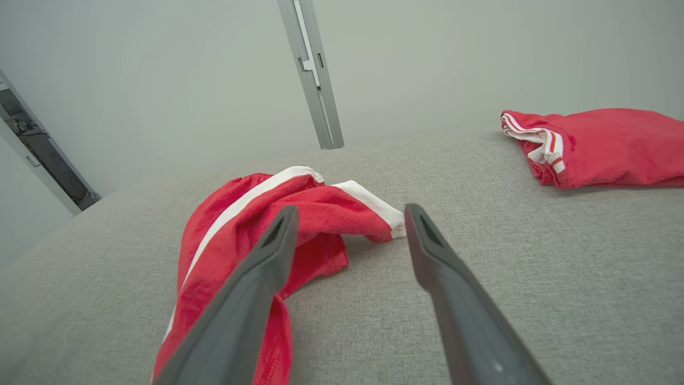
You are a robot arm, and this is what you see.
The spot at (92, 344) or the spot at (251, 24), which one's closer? the spot at (92, 344)
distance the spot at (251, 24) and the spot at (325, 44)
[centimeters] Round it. 19 cm
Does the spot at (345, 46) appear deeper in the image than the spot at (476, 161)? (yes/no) yes
